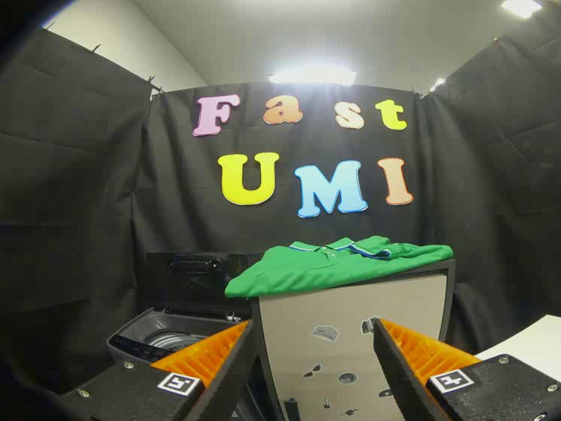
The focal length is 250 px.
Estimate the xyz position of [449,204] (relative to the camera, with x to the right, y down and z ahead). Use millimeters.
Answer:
(825, -46, 1017)

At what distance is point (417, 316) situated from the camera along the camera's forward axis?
1.171 feet

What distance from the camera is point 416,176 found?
1.15 metres

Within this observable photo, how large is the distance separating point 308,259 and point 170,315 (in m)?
0.52

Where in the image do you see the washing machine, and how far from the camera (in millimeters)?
(162, 339), 610 millimeters

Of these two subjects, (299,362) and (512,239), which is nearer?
(299,362)

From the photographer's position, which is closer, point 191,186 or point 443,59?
point 191,186

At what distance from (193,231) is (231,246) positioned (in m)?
0.22

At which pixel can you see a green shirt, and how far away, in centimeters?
(335,267), 40.8 centimeters

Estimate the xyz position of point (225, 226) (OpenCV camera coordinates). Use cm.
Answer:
(-27.6, 8.9, 120.1)

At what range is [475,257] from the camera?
0.83 metres

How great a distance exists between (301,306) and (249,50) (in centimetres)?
290.6

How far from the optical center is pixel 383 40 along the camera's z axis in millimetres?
1814

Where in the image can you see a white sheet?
(554,342)

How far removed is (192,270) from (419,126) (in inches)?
55.41

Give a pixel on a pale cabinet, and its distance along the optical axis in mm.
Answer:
[351,361], 377 mm

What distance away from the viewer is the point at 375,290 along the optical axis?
0.38 metres

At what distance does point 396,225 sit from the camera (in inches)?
44.45

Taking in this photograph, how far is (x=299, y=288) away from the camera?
1.267 ft

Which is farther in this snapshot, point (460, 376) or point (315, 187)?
point (315, 187)

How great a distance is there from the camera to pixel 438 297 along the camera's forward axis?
35.3 centimetres
